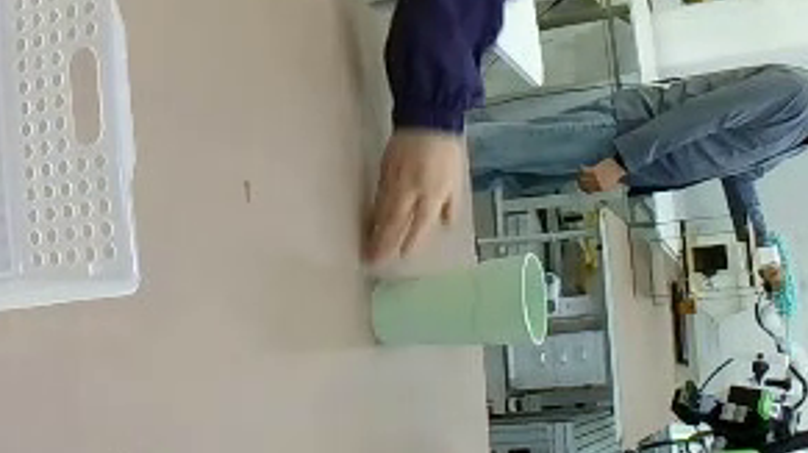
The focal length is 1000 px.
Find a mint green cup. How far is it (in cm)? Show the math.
Location: (487, 304)
Edges: (373, 298), (545, 298)
Size in pixels = 545 - 373 = 172 px
True size ~ 16.1 cm
Depth = focal length * true size / size in pixels = 1000 * 16.1 / 172 = 93.6 cm
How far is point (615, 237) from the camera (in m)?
3.012
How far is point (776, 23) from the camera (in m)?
4.348
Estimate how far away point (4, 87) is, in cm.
52.2
